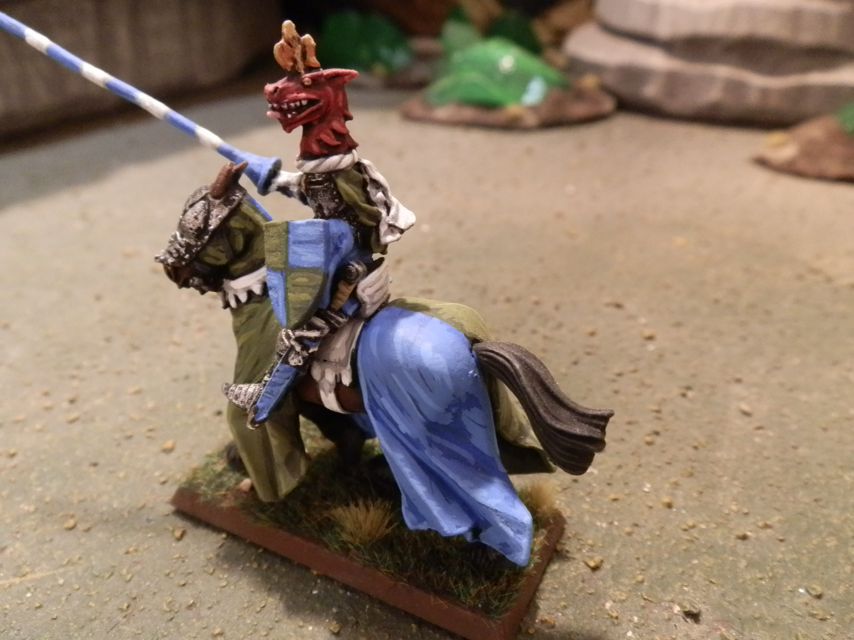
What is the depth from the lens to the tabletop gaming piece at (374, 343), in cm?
8.6
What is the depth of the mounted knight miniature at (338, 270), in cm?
8.6
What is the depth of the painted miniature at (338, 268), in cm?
8.6
